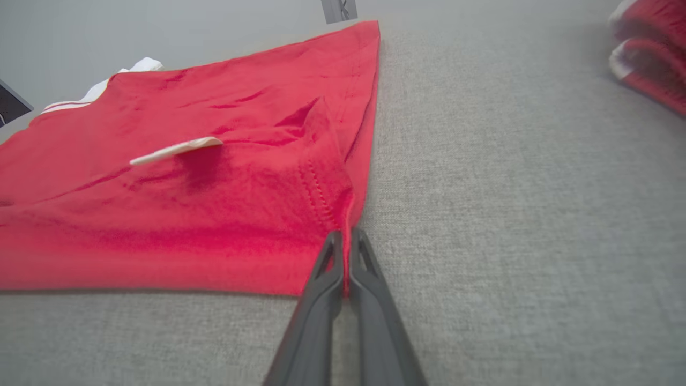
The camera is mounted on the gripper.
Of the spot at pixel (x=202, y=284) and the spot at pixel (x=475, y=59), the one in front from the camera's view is the spot at pixel (x=202, y=284).
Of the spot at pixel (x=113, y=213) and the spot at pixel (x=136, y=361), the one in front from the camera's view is the spot at pixel (x=136, y=361).
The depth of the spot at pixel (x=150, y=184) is 5.9 in.
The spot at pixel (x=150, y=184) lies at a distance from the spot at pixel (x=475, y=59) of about 8.7 in.
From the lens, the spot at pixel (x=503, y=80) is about 6.2 in away.
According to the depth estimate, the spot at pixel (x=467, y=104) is 5.9 in from the camera.
